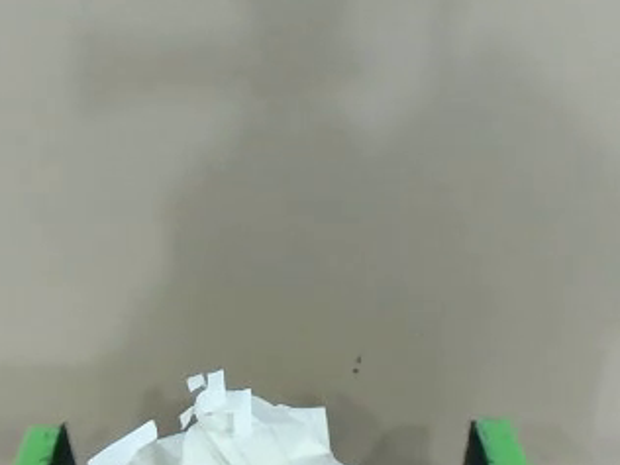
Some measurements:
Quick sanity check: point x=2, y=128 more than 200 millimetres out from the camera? No.
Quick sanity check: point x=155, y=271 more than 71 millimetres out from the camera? Yes.
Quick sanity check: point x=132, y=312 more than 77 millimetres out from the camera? Yes.
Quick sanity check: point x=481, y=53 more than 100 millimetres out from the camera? Yes.
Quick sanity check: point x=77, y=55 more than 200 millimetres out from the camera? No.
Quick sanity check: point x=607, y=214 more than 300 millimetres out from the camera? No.
